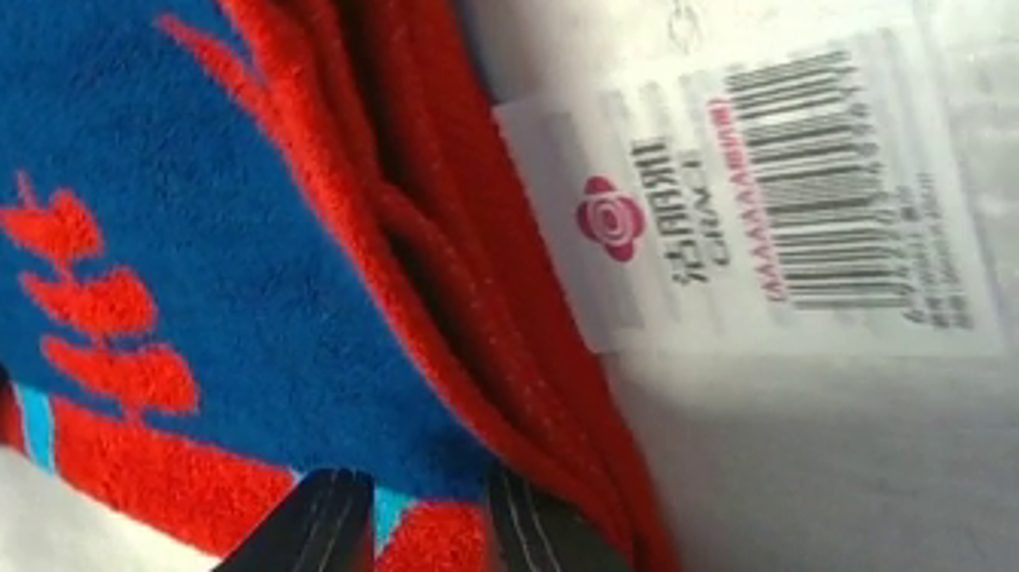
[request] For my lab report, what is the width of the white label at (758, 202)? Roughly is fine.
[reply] 0.03 metres
